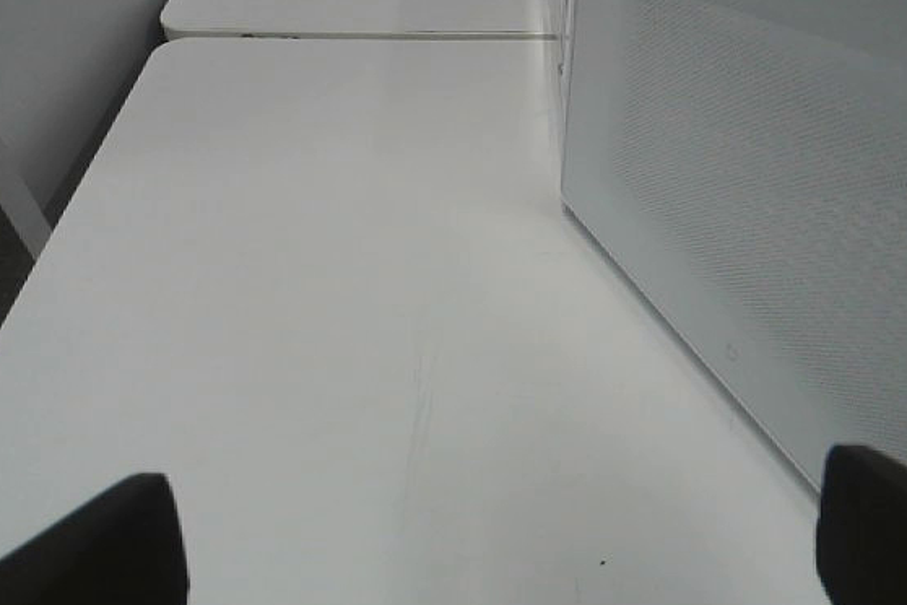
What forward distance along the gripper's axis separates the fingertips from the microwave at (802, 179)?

Roughly 22.4 centimeters.

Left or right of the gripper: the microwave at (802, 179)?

Right.

